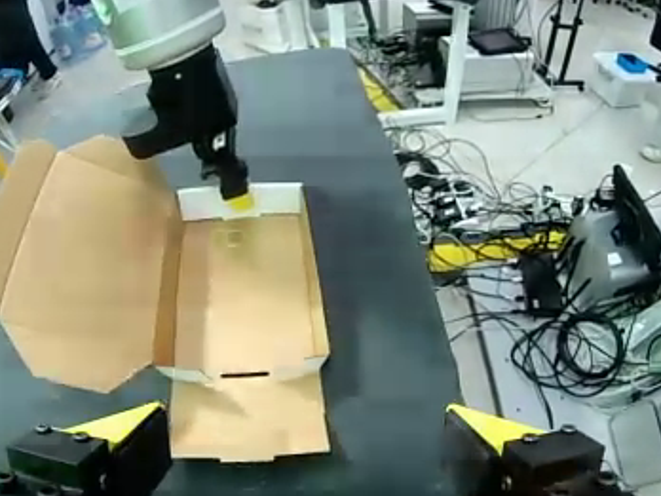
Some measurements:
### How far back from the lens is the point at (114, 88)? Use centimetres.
241.2 centimeters

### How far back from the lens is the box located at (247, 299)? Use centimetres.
39.3 centimeters

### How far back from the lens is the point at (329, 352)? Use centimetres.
36.4 centimeters

